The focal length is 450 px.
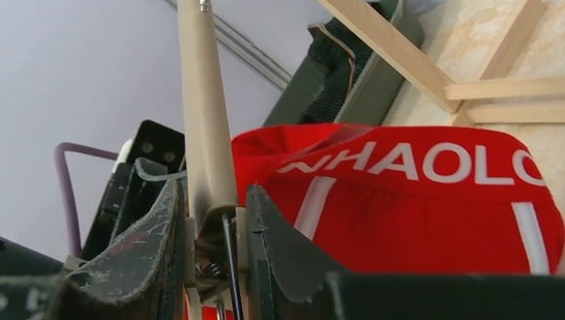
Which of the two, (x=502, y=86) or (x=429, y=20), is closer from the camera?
(x=502, y=86)

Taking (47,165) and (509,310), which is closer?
(509,310)

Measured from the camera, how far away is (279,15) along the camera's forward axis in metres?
0.824

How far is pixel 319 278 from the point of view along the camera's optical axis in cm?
7.7

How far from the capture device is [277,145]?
0.655ft

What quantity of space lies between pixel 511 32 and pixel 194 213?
0.426 meters

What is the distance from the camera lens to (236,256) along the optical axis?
12.2 cm

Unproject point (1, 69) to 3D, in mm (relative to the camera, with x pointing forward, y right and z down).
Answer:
(715, -484, -154)

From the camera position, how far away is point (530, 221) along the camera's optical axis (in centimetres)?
21.4

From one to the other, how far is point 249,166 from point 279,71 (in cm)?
80.1

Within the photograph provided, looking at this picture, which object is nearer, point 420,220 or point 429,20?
point 420,220

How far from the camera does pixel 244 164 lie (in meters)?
0.187

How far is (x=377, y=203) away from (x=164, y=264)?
13.7cm

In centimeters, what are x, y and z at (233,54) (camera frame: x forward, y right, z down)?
(93.3, -10.5, -22.4)

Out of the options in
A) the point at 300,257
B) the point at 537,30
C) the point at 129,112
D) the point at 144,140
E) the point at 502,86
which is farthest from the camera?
the point at 129,112

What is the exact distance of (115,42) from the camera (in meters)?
0.817

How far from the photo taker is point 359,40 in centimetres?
72.7

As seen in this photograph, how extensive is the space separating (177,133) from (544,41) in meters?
0.341

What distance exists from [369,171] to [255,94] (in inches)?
30.19

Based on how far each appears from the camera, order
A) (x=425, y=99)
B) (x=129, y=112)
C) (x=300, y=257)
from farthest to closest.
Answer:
(x=129, y=112), (x=425, y=99), (x=300, y=257)

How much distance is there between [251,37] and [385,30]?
0.576 m

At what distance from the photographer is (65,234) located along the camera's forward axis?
0.740m

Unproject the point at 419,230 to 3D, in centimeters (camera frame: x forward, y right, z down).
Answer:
(20.8, 6.0, 3.1)
